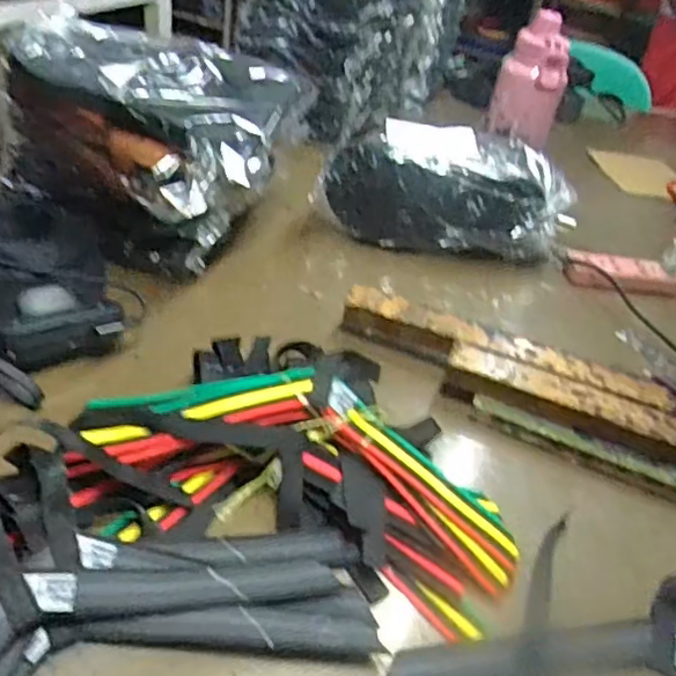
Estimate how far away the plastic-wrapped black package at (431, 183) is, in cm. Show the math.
Edge pixels: (321, 176), (573, 204)
Real span ~ 31.5 cm
Span in the image = sqrt((573 - 321)**2 + (204 - 176)**2) = 254 px
Focal length ~ 660 px
Depth = focal length * real span / span in the image = 660 * 31.5 / 254 = 81.9 cm
